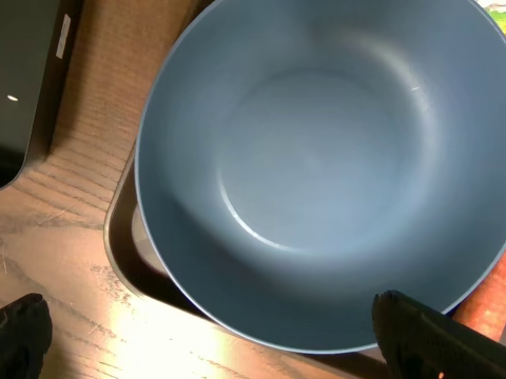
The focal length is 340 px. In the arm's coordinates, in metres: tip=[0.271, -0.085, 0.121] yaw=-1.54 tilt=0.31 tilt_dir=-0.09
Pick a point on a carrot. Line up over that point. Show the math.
Carrot: at (484, 311)
Spot straight below the gripper: (200, 217)
Gap right in the picture: about 0.181 m
Gap up in the picture: about -0.059 m
Picture right, in the arm's axes = (cos(yaw), sin(yaw)) = (cos(-1.54), sin(-1.54)) = (0.031, -1.000)
Picture up, in the arm's axes = (-sin(yaw), cos(yaw)) = (1.000, 0.031)
Move = gap right * picture right + gap up * picture up = 0.181 * (0.031, -1.000) + (-0.059) * (1.000, 0.031) = (-0.053, -0.183) m
New position = tip + move = (0.271, -0.085) + (-0.053, -0.183) = (0.218, -0.268) m
Length of the move = sqrt((-0.053)^2 + (-0.183)^2) = 0.191 m
Already lined up (within 0.02 m)? 0.191 >= 0.02, so no
